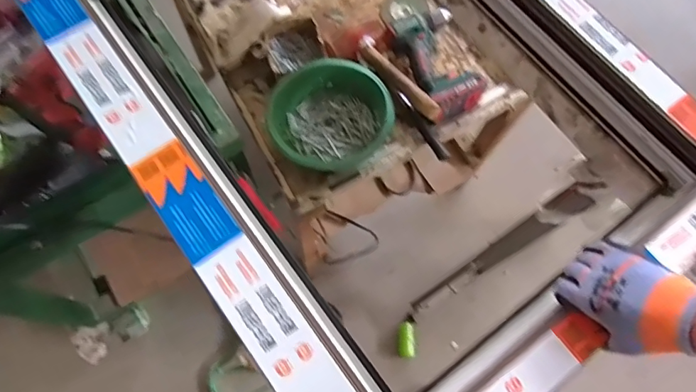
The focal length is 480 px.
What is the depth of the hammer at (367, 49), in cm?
89.6
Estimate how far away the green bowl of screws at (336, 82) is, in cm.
89.4
